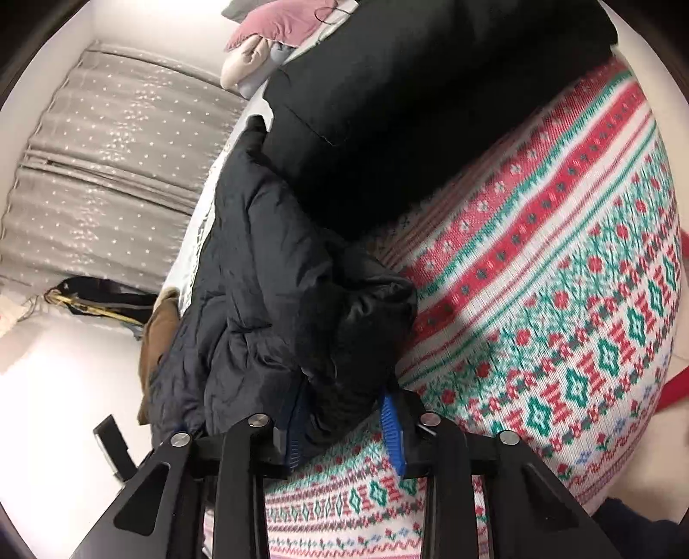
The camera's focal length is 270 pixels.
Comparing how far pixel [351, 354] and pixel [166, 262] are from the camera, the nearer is pixel [351, 354].
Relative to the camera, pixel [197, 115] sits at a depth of 6.7ft.
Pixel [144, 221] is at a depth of 6.7ft.
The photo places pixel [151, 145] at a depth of 6.1ft.
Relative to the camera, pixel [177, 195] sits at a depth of 7.2ft.
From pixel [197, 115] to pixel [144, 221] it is 4.2ft.
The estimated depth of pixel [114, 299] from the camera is 6.3ft.
